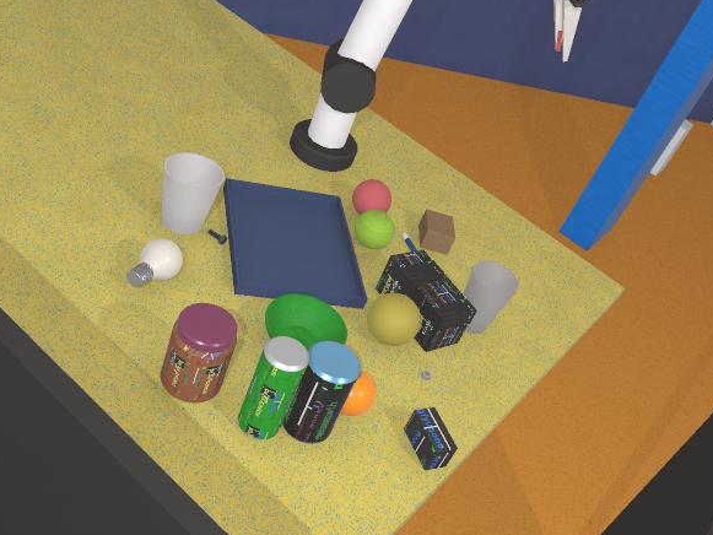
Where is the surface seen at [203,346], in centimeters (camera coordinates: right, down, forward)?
(-17.5, 9.0, 95.7)

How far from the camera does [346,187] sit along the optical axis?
4.884 feet

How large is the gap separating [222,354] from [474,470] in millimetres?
1231

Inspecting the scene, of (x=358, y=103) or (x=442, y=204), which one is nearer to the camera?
(x=358, y=103)

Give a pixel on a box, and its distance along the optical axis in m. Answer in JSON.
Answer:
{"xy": [430, 438], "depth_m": 1.051}

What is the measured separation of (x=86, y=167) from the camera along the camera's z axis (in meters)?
1.29

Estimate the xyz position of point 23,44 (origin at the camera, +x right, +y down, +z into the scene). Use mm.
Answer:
(-593, -397, 1489)

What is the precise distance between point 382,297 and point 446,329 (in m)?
0.10

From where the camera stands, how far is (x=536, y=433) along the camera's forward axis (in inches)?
87.57

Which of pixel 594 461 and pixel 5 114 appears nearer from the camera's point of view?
pixel 5 114

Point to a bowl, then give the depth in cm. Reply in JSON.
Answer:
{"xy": [304, 320], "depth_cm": 118.1}

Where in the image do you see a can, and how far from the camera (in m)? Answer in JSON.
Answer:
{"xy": [322, 392], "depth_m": 0.971}

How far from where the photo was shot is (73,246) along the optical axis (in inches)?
45.44

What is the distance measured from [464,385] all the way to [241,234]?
405mm

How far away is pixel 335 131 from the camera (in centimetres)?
147.8

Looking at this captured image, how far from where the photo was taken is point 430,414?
1.08m

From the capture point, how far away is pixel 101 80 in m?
1.49

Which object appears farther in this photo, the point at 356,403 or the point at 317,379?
the point at 356,403

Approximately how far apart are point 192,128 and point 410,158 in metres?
0.43

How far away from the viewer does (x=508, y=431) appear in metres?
2.20

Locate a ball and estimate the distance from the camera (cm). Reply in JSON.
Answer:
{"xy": [371, 196], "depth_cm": 139.1}
